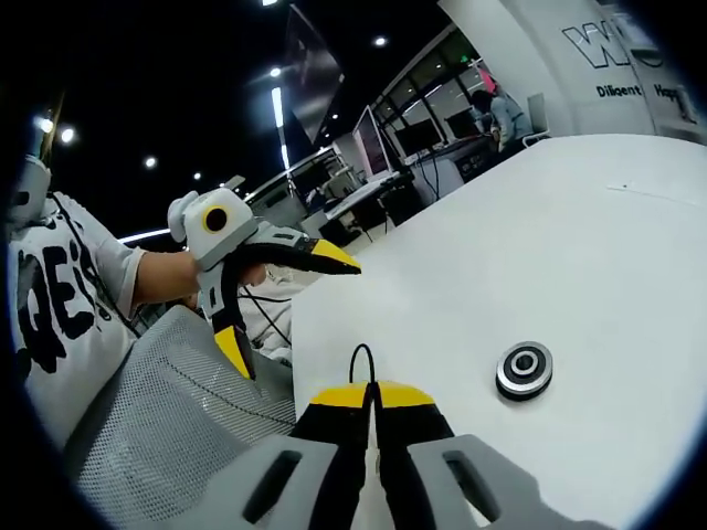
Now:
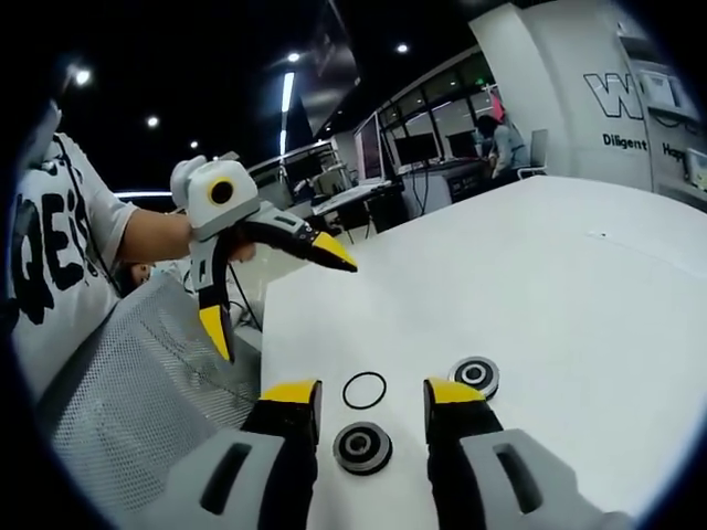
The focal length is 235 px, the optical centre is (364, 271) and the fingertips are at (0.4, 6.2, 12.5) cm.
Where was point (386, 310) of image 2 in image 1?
[414, 306]
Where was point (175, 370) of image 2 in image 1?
[199, 400]
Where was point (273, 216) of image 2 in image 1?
[271, 234]
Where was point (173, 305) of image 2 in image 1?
[192, 335]
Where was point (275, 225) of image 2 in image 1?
[275, 242]
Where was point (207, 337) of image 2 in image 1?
[227, 360]
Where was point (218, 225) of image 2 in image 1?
[220, 253]
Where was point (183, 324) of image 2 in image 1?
[205, 352]
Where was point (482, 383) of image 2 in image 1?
[535, 373]
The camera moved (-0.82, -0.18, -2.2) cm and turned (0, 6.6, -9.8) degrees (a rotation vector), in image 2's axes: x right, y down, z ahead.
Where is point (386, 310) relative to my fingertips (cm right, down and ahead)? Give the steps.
In image 1: (414, 306)
Lens distortion: small
Without the rotation = (414, 306) rotated by (0, -6.6, 9.8) degrees = (380, 311)
Shift in x = 380 - 386 = -6 px, too small to triangulate
Depth ~ 30.9 cm
Right of the camera = (x - centre x) * depth / focal length = (386 - 364) * 30.9 / 235 = 2.9 cm
Down from the camera = (y - centre y) * depth / focal length = (310 - 271) * 30.9 / 235 = 5.1 cm
Offset = (right, down, depth) - fingertips = (2.9, 5.1, 30.9) - (0.4, 6.2, 12.5) = (2.5, -1.1, 18.4) cm
Is that point where the fingertips would close? no
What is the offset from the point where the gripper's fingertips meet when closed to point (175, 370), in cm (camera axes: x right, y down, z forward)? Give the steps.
In image 1: (199, 400)
Lens distortion: noticeable, but triangulation still works here
Without the rotation = (199, 400) rotated by (0, -6.6, 9.8) degrees = (132, 378)
Shift in x = 132 - 175 = -43 px
Pixels from centre = 132 - 364 = -232 px
Depth = (focal length * move right - pixels from centre * move ahead) / shift = (235 * (-0.82) - (-232) * (-2.2)) / (-43) = (-192.7 - 510.4) / (-43) = -703.1 / (-43) = 16.4 cm
Right of the camera ~ -19.2 cm
Down from the camera ~ 10.1 cm
Offset = (right, down, depth) - fingertips = (-19.2, 10.1, 16.4) - (0.4, 6.2, 12.5) = (-19.6, 3.9, 3.9) cm
Is that point where the fingertips would close? no
